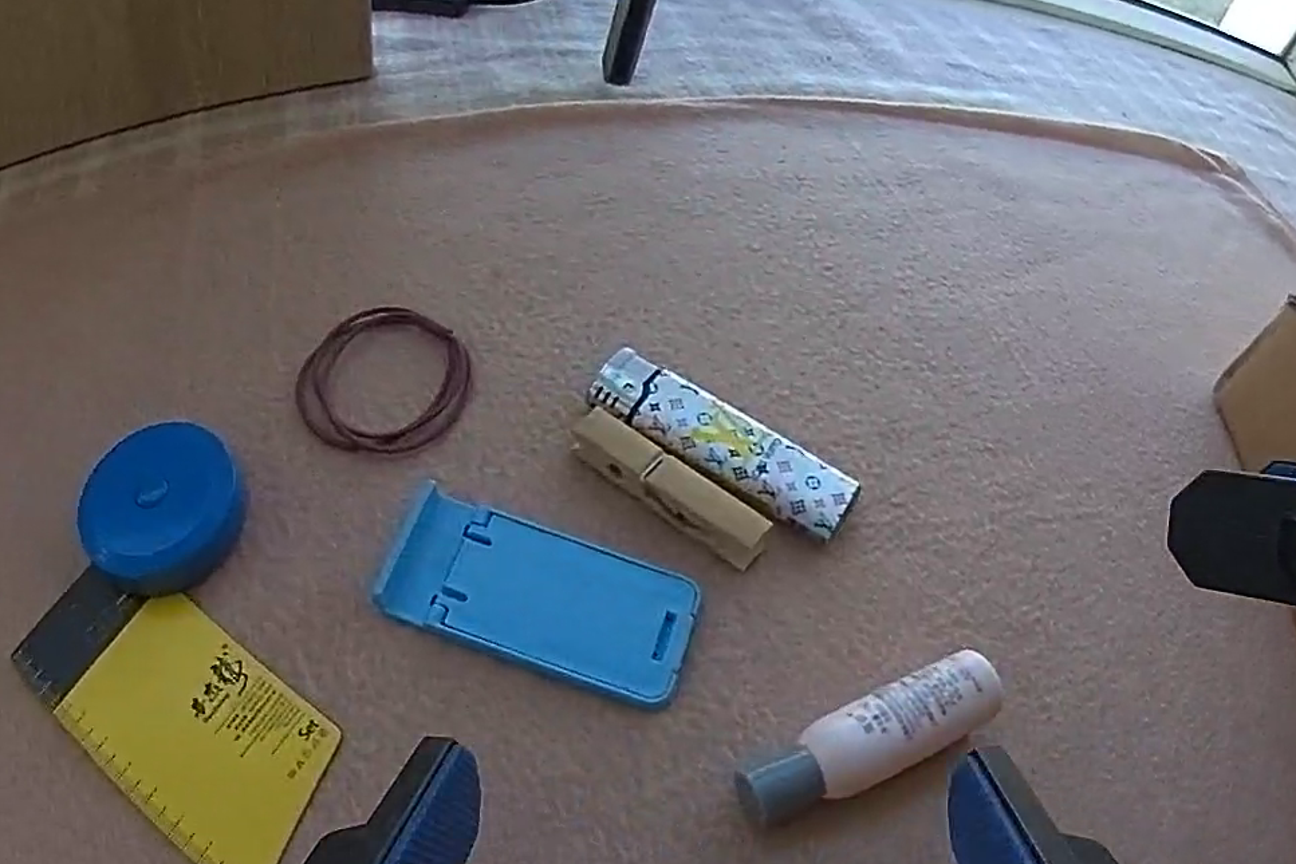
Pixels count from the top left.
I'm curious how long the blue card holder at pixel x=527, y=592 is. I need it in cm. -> I'd guess 7.9cm.
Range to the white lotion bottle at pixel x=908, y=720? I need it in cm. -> Approximately 19.2cm.
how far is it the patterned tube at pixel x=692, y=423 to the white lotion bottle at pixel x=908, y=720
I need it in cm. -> Roughly 10.1cm in a straight line.
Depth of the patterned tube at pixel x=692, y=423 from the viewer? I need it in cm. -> Around 23.2cm.
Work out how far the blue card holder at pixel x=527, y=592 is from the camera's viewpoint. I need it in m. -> Maybe 0.203m.
